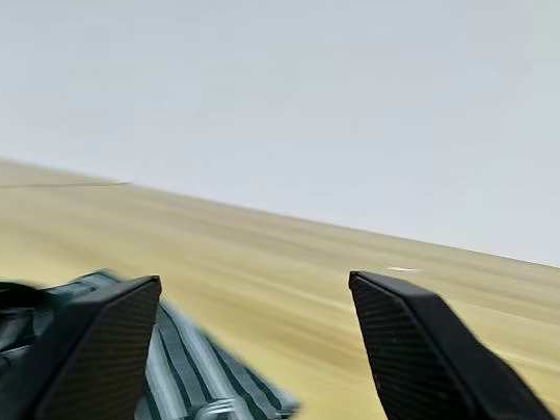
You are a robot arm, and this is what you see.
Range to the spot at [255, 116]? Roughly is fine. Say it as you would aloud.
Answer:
sixty-five centimetres
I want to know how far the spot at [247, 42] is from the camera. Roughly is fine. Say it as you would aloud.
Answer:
sixty-two centimetres
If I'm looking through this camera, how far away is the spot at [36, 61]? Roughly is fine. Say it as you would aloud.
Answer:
seventy-seven centimetres
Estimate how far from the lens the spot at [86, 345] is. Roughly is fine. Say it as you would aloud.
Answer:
six centimetres
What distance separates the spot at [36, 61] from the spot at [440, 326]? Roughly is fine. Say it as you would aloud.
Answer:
one hundred two centimetres
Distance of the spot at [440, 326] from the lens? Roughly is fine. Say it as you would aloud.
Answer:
six centimetres
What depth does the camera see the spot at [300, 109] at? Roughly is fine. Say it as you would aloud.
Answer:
sixty-two centimetres
